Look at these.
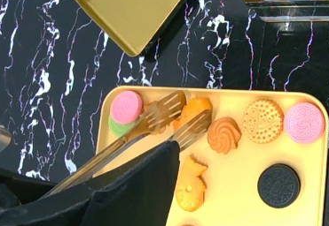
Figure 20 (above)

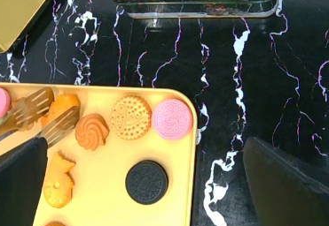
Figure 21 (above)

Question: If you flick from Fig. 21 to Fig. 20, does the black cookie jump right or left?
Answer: Right.

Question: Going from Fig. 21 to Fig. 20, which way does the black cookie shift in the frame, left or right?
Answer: Right.

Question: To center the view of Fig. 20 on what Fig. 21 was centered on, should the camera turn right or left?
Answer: Right.

